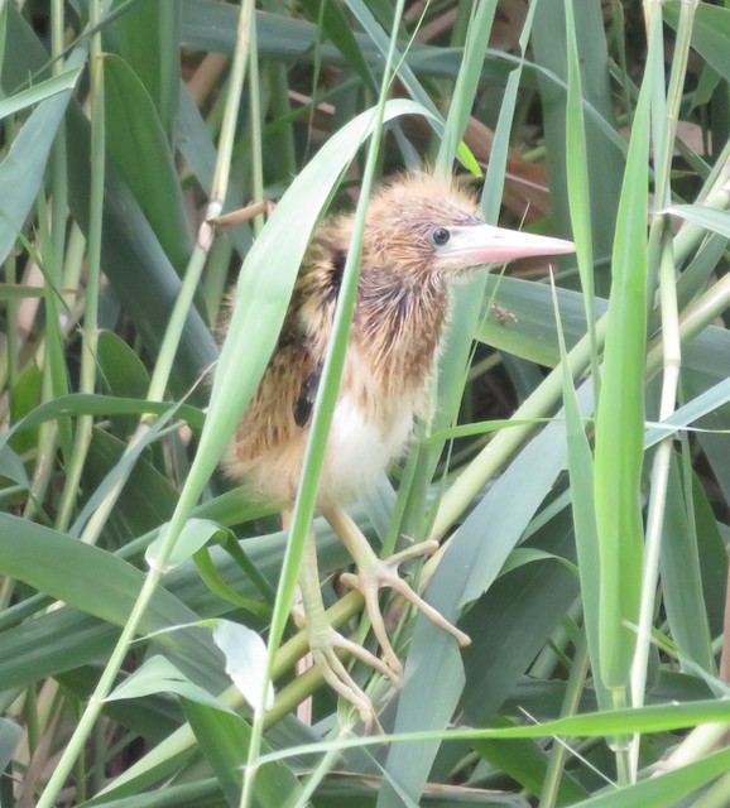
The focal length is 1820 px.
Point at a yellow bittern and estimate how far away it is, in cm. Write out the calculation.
Position in the image: (370, 385)
Edges: (325, 677), (419, 173)
Size in pixels = √((419 − 325)² + (677 − 173)²) = 513 px
Actual size ≈ 17.0 cm
Distance = focal length × actual size / size in pixels = 1820 × 17.0 / 513 = 60.3 cm
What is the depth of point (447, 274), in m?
0.612
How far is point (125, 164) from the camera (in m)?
0.623
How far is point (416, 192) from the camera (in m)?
0.624
